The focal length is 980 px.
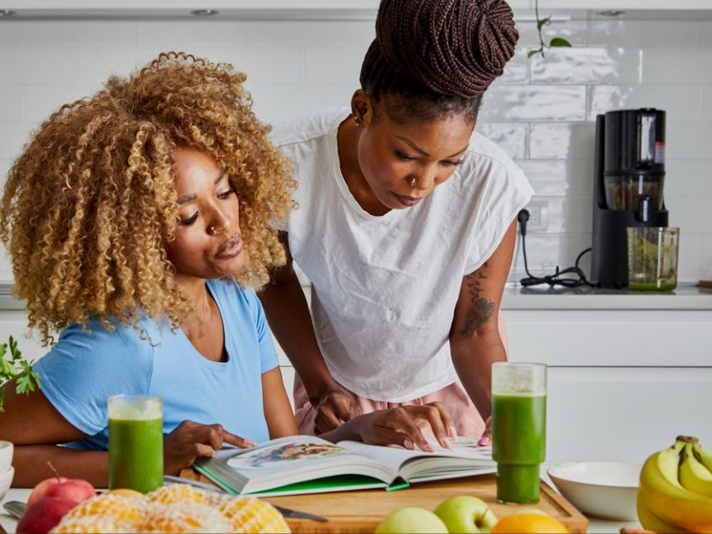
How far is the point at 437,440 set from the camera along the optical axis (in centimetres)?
131

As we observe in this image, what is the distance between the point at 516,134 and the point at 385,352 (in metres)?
1.54

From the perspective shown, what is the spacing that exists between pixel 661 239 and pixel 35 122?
197cm

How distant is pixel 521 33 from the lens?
124 inches

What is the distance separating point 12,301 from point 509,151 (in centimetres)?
161

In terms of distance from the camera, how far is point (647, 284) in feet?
9.50

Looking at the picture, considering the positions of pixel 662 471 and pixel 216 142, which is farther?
pixel 216 142

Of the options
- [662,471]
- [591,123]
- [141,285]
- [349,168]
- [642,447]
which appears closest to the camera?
[662,471]

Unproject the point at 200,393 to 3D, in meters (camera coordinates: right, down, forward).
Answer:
(-0.23, 0.19, 1.47)

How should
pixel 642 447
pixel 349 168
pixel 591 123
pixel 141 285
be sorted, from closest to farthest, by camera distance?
pixel 141 285, pixel 349 168, pixel 642 447, pixel 591 123

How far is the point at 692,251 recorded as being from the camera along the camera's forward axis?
3256 mm

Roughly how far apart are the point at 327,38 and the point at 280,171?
1615mm

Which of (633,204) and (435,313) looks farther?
(633,204)

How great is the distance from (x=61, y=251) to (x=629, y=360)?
1.73 meters

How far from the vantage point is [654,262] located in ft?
9.47

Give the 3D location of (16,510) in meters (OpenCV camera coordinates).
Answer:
(-0.38, 0.27, 1.10)

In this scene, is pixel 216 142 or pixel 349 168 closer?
pixel 216 142

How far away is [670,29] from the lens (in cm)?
321

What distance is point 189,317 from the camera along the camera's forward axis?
4.82ft

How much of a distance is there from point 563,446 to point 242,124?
58.4 inches

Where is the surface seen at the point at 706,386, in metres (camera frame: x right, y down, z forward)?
(0.93, 0.32, 2.62)

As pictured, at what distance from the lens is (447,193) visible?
1.78 meters

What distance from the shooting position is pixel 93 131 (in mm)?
1405
